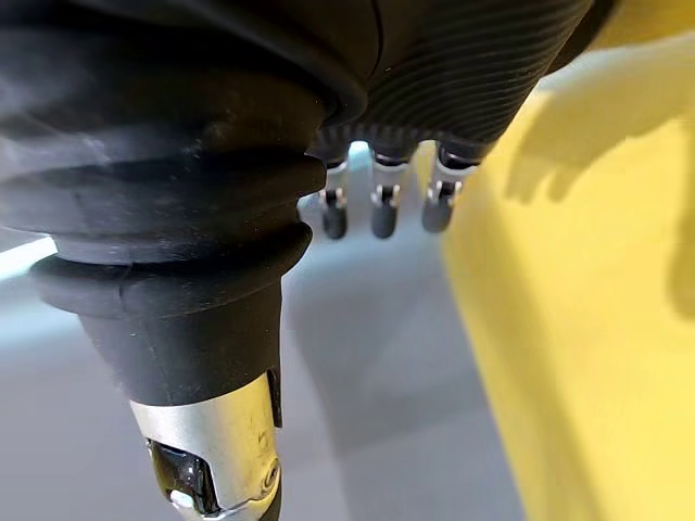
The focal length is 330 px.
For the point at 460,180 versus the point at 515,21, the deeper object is the point at 460,180.
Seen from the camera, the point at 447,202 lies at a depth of 15.8 centimeters.
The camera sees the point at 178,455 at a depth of 8.1 centimeters.
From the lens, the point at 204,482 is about 8.6 centimeters away.
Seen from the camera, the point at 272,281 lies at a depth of 6.7 centimeters.
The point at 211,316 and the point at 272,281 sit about 1.4 centimeters from each other.
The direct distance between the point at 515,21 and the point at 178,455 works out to 12.0 centimeters.
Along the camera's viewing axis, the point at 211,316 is 6.4 centimeters out.
